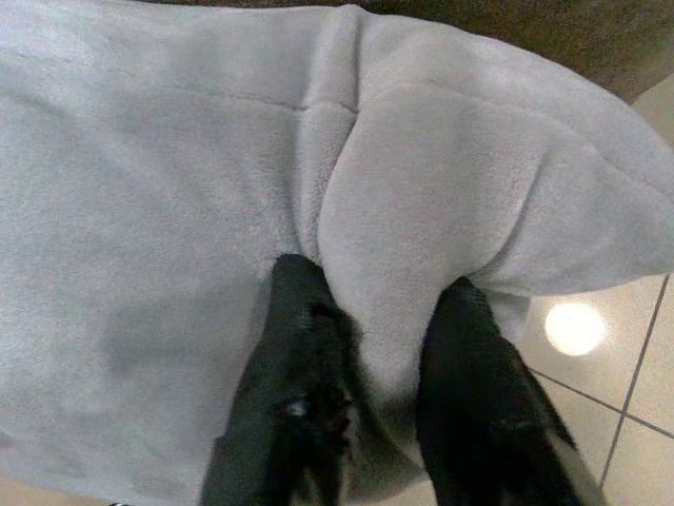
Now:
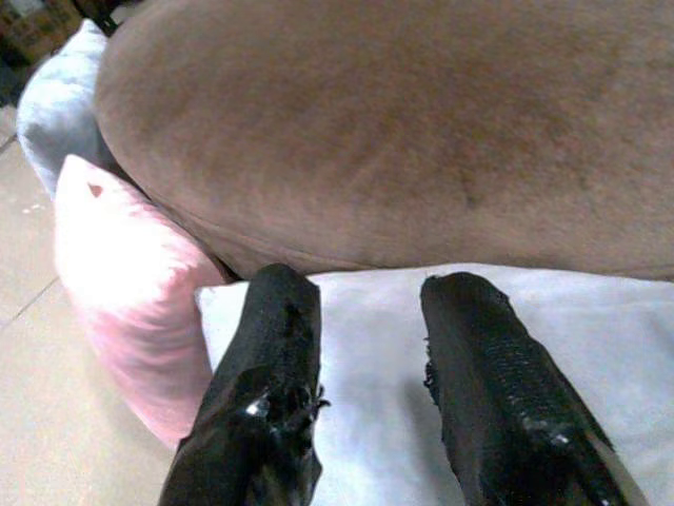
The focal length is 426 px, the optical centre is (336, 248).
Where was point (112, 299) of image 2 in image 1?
out of view
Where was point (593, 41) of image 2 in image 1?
out of view
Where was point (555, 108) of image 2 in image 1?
out of view
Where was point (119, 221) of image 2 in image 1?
out of view
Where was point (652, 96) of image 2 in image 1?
out of view
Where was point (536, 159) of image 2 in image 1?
out of view
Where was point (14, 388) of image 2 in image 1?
out of view
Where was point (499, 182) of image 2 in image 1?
out of view
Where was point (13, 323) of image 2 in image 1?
out of view
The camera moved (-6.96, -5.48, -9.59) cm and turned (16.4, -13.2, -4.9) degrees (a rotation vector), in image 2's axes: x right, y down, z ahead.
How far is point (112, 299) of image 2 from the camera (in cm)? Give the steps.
Same point in image 1: out of view, so can't triangulate
Depth ≈ 30.3 cm
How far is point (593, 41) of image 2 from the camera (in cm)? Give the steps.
Same point in image 1: out of view, so can't triangulate
Depth ≈ 24.3 cm
